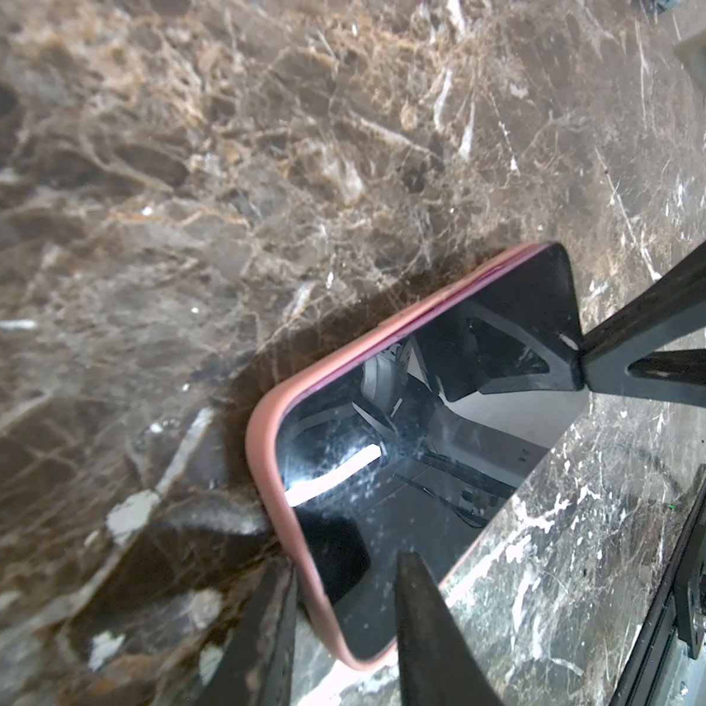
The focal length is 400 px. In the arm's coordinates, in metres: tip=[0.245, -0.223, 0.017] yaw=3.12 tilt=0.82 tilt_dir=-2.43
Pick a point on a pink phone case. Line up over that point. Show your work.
Pink phone case: at (269, 466)
Going straight down, the gripper lands at: (340, 580)
Error right in the image ≈ -0.018 m
Error up in the image ≈ 0.028 m
Image right, in the arm's axes = (cos(yaw), sin(yaw)) = (cos(3.12), sin(3.12)) = (-1.000, 0.022)
Image up, in the arm's axes = (-sin(yaw), cos(yaw)) = (-0.022, -1.000)
Move = error right × image right + error up × image up = -0.018 × (-1.000, 0.022) + 0.028 × (-0.022, -1.000) = (0.017, -0.028) m
Goal = tip + move = (0.245, -0.223) + (0.017, -0.028) = (0.262, -0.251) m
Distance to move = √(0.017² + (-0.028)²) = 0.033 m
Lined up to begin with (within 0.02 m)? 0.033 ≥ 0.02, so no
